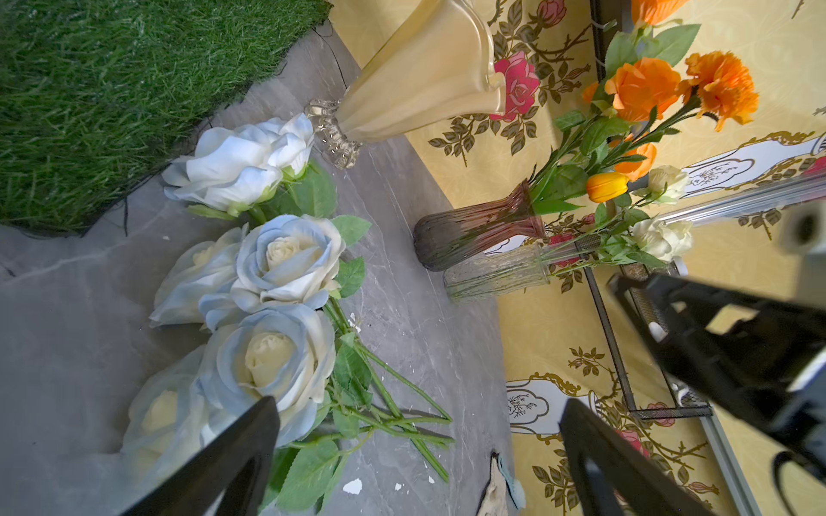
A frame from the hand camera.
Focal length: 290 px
[INFO] Up/down (gripper camera) from the gripper's centerline to the cream-amber vase located at <428, 79>: up
[INFO] side shift to align with the cream-amber vase located at <428, 79> (millimetres; positive means right): 14
[INFO] axial distance tip to the cream-amber vase located at <428, 79> (millimetres): 275
